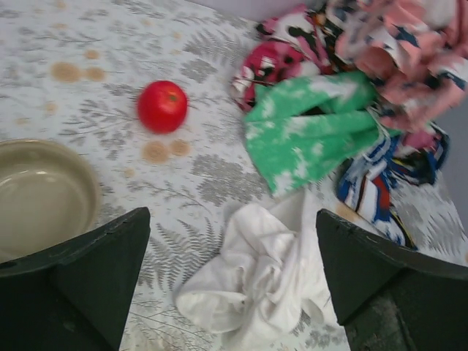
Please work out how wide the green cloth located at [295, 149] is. 23.5 centimetres
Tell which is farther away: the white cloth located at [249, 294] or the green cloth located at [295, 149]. the green cloth
